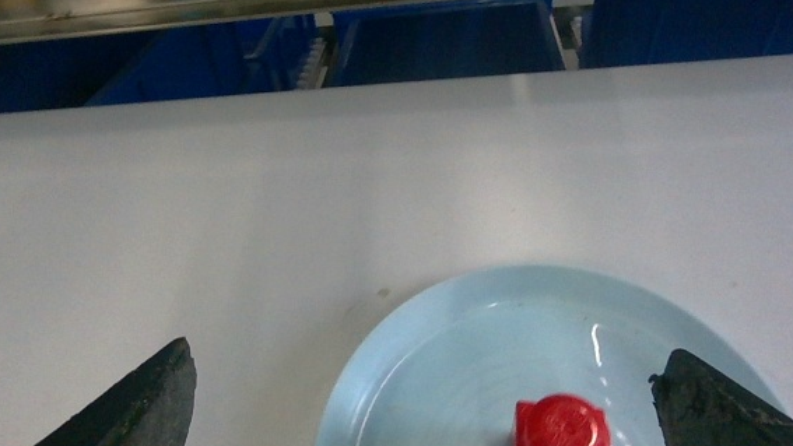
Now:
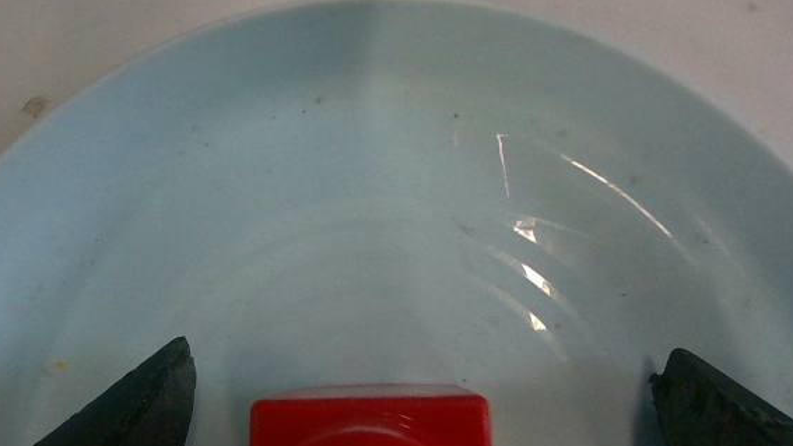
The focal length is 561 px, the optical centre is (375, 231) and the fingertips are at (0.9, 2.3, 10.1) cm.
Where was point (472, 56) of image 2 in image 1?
[594, 292]
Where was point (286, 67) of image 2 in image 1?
[508, 289]
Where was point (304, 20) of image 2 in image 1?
[520, 271]
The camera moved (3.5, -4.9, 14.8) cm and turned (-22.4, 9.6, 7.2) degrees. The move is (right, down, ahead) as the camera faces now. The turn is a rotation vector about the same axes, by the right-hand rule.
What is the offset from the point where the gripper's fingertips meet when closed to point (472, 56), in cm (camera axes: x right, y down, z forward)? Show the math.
In image 1: (594, 292)
Lens distortion: small, but the shift is too small to rely on once the turn is undone
Estimated depth ≈ 11.8 cm
Right of the camera = (x - centre x) * depth / focal length = (472 - 375) * 11.8 / 561 = 2.0 cm
Down from the camera = (y - centre y) * depth / focal length = (56 - 231) * 11.8 / 561 = -3.7 cm
Offset = (right, down, depth) - fingertips = (2.0, -3.7, 11.8) - (0.9, 2.3, 10.1) = (1.1, -6.0, 1.7) cm
Between the fingers? no
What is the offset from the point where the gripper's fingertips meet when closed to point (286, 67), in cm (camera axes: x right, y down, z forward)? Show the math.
In image 1: (508, 289)
Lens distortion: small
Without the rotation = (508, 289) rotated by (22.4, -9.6, -7.2) degrees = (406, 54)
Shift in x = 406 - 286 = 120 px
Pixels from centre = 406 - 375 = 31 px
Depth = (focal length * move right - pixels from centre * move ahead) / shift = (561 * 3.5 - 31 * 14.8) / 120 = (1963.5 - 458.8) / 120 = 1504.7 / 120 = 12.5 cm
Right of the camera = (x - centre x) * depth / focal length = (286 - 375) * 12.5 / 561 = -2.0 cm
Down from the camera = (y - centre y) * depth / focal length = (67 - 231) * 12.5 / 561 = -3.7 cm
Offset = (right, down, depth) - fingertips = (-2.0, -3.7, 12.5) - (0.9, 2.3, 10.1) = (-2.9, -6.0, 2.4) cm
Between the fingers? no
